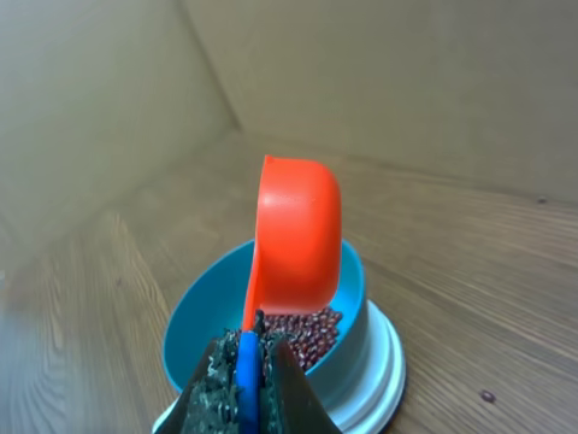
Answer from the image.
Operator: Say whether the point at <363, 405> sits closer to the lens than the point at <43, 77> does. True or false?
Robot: True.
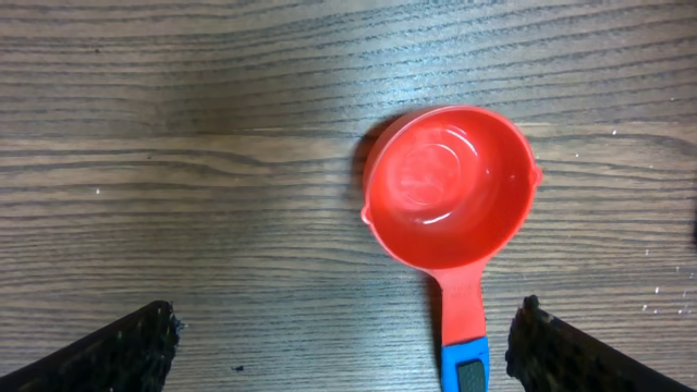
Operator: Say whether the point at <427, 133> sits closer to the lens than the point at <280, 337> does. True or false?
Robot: True.
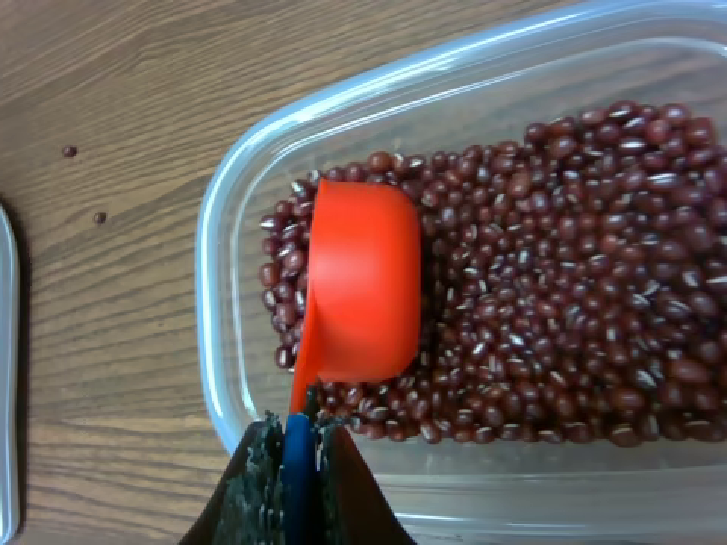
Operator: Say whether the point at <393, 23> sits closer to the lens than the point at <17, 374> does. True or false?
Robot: True.
